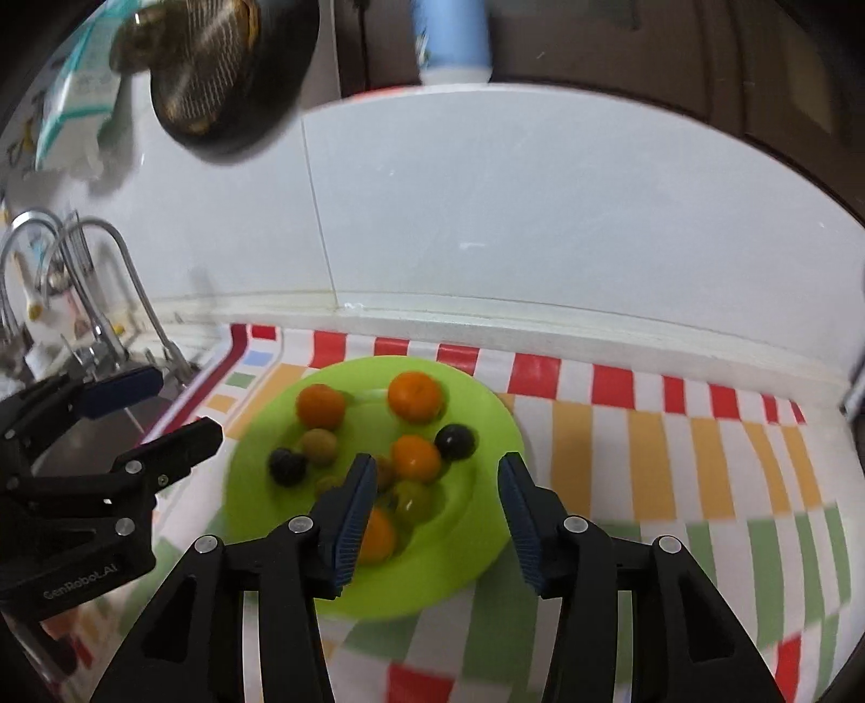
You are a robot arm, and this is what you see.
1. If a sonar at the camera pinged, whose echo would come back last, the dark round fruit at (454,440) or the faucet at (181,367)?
the faucet
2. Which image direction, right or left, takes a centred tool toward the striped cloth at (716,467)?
right
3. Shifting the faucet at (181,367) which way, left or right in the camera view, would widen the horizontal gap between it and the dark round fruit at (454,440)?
left
